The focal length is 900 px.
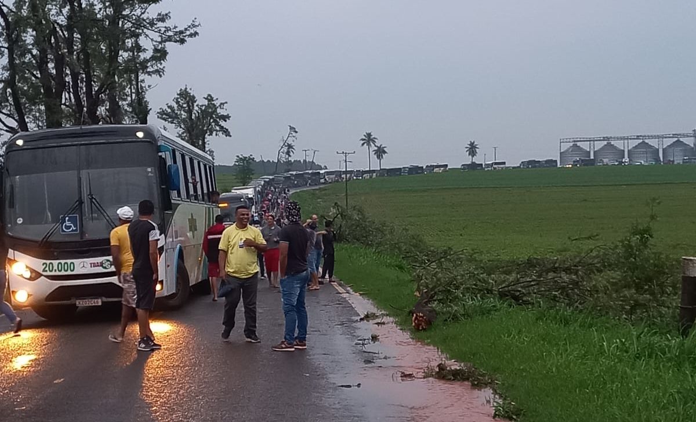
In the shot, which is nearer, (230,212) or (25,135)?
(25,135)

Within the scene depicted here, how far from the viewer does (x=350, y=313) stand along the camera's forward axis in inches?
612

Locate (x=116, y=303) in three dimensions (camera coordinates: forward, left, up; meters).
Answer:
(17.03, 4.36, -1.74)

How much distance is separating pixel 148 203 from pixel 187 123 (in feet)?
186

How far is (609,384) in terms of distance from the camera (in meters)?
8.08

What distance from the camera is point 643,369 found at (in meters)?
8.88

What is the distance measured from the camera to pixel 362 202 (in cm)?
6656

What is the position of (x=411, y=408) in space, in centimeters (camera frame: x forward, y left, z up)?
(806, -57, -176)

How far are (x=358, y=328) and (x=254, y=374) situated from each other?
13.5 ft

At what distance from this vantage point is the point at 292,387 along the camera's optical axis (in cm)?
894

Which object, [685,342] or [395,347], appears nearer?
[685,342]

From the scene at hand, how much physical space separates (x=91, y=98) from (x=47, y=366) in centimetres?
2560

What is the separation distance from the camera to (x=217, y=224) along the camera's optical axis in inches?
704

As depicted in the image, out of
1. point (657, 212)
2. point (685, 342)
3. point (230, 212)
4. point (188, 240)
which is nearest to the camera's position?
point (685, 342)

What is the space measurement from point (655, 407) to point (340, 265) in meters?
19.7

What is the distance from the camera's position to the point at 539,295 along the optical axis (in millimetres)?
14492

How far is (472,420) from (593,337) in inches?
144

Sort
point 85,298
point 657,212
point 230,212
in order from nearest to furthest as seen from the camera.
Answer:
1. point 85,298
2. point 230,212
3. point 657,212

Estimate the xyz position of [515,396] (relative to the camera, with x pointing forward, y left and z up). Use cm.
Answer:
(804, -149, -165)

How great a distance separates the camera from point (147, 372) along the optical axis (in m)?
9.76

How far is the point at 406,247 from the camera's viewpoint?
2952 centimetres

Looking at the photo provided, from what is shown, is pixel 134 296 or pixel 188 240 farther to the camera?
pixel 188 240

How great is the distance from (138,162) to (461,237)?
25.4m
